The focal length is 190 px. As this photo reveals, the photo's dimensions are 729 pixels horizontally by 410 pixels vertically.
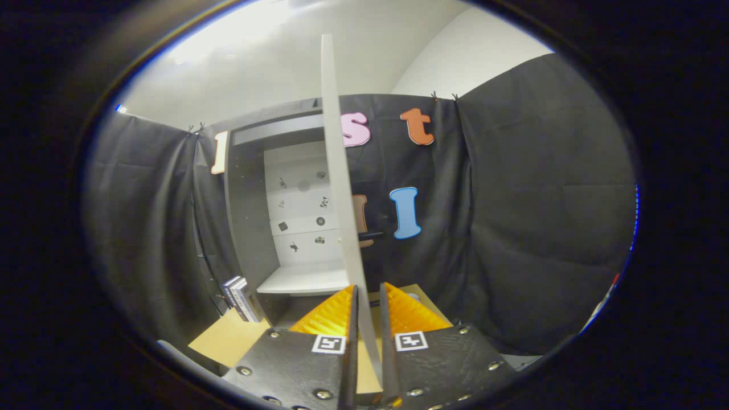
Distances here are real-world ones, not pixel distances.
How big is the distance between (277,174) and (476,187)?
1139mm

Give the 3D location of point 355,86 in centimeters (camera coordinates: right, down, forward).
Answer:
(-17.1, -185.6, 187.9)

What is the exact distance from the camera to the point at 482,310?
0.990 metres

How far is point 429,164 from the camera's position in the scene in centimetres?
103.5

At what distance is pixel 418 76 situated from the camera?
136.1cm

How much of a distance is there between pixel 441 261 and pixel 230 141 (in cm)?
131.3

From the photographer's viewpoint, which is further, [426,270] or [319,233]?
[426,270]

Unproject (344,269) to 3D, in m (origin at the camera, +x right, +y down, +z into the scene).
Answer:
(-0.097, 0.257, 0.698)

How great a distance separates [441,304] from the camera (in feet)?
3.888

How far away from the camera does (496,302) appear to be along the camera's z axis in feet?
2.834

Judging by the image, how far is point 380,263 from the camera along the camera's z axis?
105.8 centimetres

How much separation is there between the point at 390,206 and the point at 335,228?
1.160 ft

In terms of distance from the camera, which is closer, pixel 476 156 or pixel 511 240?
pixel 511 240

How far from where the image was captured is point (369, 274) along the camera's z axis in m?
1.058

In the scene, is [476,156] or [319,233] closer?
[319,233]

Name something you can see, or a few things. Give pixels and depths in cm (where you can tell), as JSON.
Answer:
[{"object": "grey cabinet", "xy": [246, 216], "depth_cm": 55.8}, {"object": "tan wooden table", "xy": [228, 339]}, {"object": "white shelf", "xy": [304, 280], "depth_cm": 60.7}]

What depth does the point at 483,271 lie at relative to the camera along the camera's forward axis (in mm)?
1036

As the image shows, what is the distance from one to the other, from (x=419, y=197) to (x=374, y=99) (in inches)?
29.11
